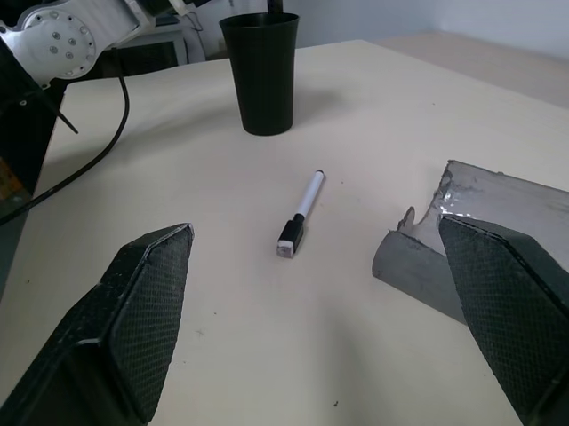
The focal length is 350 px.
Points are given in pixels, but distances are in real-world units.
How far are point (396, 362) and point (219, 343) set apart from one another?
0.094 meters

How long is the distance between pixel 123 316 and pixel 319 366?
0.466 ft

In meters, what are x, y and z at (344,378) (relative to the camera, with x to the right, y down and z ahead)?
(0.031, 0.082, 0.173)

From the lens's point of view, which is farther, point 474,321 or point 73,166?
point 73,166

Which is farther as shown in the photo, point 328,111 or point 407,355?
point 328,111

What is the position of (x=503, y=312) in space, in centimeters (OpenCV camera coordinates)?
(4.6, 2.1, 7.2)

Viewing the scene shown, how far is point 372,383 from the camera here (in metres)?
0.170

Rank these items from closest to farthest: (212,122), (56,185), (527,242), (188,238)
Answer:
1. (527,242)
2. (188,238)
3. (56,185)
4. (212,122)

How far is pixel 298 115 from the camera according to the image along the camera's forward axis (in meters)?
0.436

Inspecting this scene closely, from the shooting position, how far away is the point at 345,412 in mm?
160

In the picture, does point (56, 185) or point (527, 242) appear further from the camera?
point (56, 185)

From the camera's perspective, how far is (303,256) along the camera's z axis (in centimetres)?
24.4

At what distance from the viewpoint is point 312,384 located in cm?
17.2

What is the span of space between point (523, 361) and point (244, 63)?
1.111ft

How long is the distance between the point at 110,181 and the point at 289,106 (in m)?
0.202

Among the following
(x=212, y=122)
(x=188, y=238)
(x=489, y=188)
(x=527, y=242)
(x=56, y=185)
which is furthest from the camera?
(x=212, y=122)

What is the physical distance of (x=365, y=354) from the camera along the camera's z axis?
0.602 ft

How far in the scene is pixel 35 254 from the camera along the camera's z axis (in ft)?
0.867

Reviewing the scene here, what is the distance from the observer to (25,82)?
29.6cm

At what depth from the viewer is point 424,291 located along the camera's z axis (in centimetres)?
20.4

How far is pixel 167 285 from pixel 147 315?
0.48 inches

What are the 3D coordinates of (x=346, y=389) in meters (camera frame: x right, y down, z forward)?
(0.031, 0.085, 0.169)

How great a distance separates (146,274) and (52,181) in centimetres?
34.5
